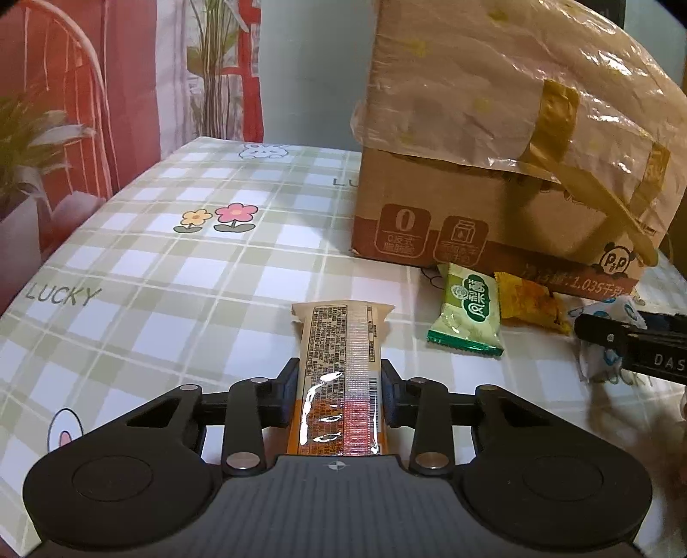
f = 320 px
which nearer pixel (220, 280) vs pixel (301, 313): pixel (301, 313)
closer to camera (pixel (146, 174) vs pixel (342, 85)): pixel (146, 174)
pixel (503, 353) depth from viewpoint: 189 mm
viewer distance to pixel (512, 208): 195 mm
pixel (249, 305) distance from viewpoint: 205 mm
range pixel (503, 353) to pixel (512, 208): 100 mm
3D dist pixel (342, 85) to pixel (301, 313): 1265 mm
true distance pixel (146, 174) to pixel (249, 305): 307 mm
